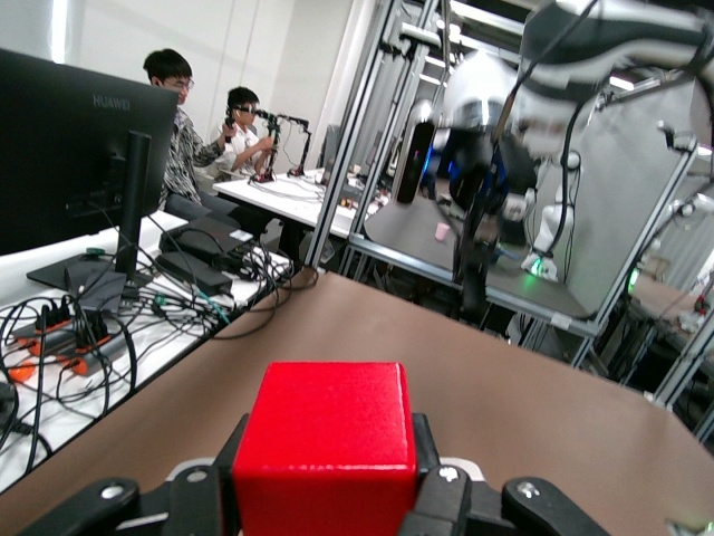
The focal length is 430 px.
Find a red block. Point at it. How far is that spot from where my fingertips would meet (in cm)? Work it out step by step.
Where the fingertips would meet: pixel (333, 436), depth ≈ 16.4 cm
Red block: pixel (326, 462), depth ≈ 11.1 cm
Ahead = object depth - fingertip depth = 11.1 - 16.4 = -5.3 cm
Right of the fingertips ≈ 0.2 cm
Down from the fingertips ≈ -1.3 cm
Straight-line distance = √(ahead² + right² + down²) = √((-5.3)² + 0.2² + (-1.3)²) = 5.5 cm
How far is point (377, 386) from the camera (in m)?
0.138
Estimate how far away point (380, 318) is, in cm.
124.7
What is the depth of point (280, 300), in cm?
114.7
